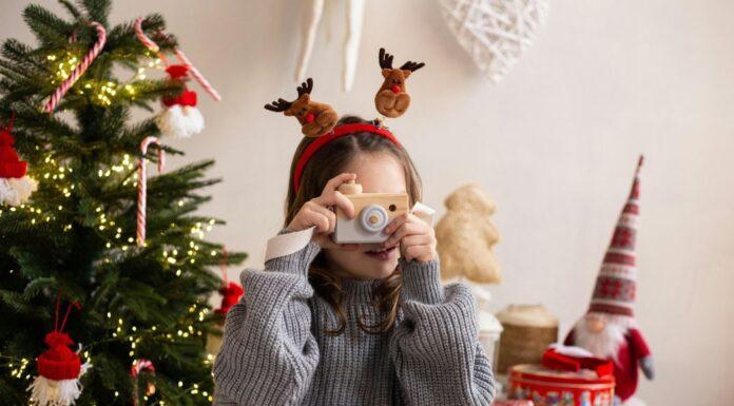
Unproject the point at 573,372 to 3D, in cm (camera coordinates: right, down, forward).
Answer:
(47, 39, 199)

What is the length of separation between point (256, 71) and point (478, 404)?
158cm

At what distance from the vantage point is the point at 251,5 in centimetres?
248

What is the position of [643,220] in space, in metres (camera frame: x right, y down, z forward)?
(0.79, 0.05, 2.51)

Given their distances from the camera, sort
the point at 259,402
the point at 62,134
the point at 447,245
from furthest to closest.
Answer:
the point at 447,245
the point at 62,134
the point at 259,402

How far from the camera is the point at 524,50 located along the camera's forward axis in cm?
246

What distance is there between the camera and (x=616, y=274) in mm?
2186

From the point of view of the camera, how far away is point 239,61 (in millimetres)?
2467

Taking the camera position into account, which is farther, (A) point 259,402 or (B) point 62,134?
(B) point 62,134

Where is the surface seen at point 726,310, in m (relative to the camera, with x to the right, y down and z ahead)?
(1.02, 0.30, 2.48)

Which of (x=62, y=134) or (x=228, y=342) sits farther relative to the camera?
(x=62, y=134)

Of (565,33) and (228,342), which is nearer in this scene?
(228,342)

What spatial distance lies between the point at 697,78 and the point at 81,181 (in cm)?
173

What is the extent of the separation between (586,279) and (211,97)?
3.91 feet

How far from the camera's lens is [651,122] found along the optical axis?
8.25ft

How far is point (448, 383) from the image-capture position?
1.08m

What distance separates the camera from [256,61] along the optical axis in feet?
8.11

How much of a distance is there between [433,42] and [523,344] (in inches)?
35.0

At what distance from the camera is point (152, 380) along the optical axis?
5.63 ft

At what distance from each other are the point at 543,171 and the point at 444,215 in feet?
1.40

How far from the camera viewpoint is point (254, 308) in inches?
42.5

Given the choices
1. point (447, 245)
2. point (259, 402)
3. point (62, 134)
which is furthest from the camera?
point (447, 245)

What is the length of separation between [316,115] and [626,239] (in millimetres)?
1285
